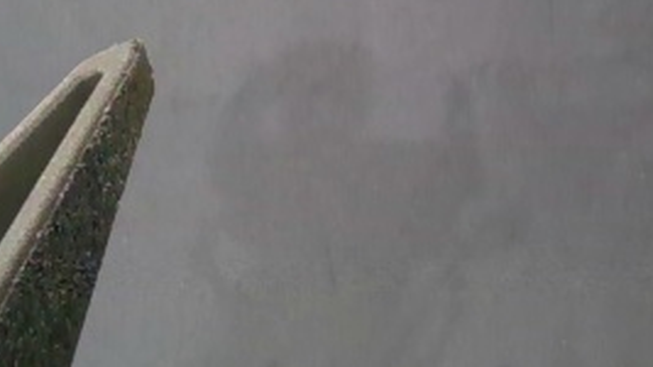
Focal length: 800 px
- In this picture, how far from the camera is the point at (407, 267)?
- ~390 millimetres
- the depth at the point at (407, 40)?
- ~426 millimetres
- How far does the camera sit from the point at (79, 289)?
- ~100 millimetres
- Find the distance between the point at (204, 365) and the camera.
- ~382 millimetres
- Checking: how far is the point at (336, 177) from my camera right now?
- ~405 millimetres
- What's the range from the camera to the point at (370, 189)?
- ~402 millimetres
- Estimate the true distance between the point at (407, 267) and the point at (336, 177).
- ~58 millimetres
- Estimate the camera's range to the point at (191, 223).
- ~401 millimetres
